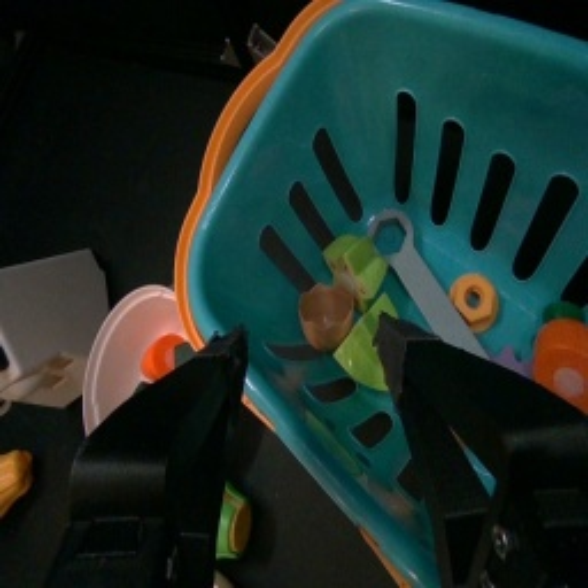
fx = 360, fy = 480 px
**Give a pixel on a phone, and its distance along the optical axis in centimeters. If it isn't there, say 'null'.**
null

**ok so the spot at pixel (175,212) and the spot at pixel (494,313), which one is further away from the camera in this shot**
the spot at pixel (175,212)

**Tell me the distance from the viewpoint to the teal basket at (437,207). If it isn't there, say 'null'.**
27.0 centimetres

